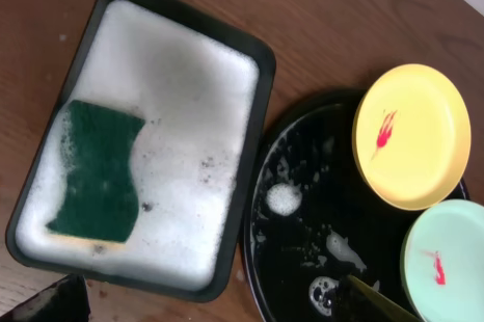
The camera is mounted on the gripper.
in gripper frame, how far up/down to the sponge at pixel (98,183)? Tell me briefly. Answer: Go 6.2 centimetres down.
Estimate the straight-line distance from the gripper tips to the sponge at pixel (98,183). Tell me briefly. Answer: My estimate: 21.6 centimetres.
